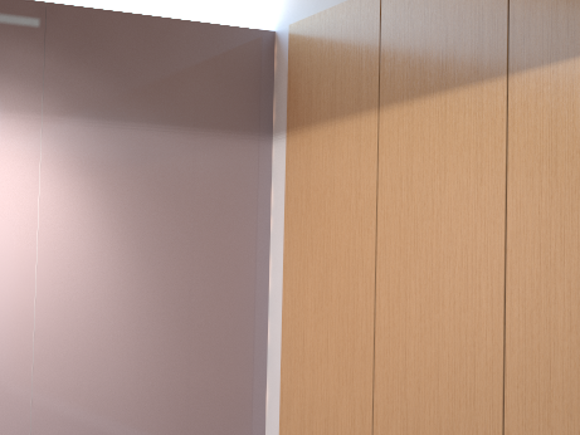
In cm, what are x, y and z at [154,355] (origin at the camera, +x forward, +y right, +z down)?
(687, -84, 85)

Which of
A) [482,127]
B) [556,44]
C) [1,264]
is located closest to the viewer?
[556,44]

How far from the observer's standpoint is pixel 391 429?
19.4 feet

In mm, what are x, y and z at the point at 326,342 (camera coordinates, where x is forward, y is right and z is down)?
(6569, 209, 732)

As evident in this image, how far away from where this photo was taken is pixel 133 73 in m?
6.88

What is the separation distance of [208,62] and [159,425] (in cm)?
232

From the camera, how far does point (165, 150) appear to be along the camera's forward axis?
22.8 feet

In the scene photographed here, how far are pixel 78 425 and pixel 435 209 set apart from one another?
2556mm

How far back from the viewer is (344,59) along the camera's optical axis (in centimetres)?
655

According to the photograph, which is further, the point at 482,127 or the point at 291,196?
the point at 291,196

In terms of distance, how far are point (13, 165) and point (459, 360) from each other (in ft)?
9.32

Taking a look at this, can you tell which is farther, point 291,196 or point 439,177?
point 291,196

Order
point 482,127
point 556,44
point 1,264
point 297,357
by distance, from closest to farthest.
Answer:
point 556,44, point 482,127, point 1,264, point 297,357

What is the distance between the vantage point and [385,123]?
6.13 metres

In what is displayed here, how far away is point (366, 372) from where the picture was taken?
617 centimetres

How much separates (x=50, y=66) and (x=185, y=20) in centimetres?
95

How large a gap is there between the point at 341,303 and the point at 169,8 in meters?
2.37

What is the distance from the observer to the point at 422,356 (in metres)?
5.72

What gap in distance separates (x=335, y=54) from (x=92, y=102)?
1497 mm

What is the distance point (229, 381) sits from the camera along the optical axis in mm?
7104

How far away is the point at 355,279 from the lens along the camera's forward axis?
6.32 meters

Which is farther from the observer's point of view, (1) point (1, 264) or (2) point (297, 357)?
(2) point (297, 357)

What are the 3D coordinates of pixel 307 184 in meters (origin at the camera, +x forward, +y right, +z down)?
(6.86, 0.10, -0.20)
